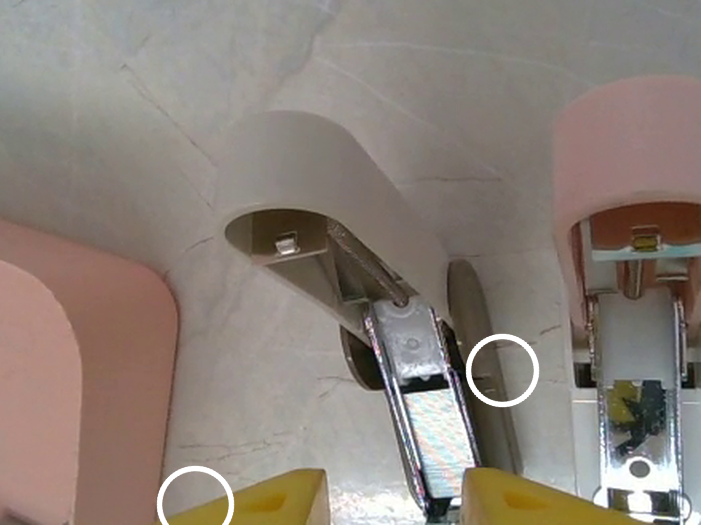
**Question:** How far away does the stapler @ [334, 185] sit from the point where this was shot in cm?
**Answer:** 8.8cm

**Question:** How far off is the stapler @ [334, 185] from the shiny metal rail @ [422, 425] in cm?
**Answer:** 7.2cm

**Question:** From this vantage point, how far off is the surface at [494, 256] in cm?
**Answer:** 14.5cm

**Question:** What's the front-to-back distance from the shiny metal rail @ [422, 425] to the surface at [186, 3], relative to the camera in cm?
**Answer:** 2.6cm

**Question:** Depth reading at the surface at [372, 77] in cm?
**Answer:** 14.9cm

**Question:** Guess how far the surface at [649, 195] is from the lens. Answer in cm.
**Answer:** 6.6cm

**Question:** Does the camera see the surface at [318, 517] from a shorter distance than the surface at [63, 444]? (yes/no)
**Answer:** yes

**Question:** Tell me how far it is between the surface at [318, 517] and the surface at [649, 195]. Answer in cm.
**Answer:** 5.6cm

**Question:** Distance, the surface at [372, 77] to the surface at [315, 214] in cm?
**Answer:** 7.0cm

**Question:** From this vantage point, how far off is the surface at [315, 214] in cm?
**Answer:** 9.1cm

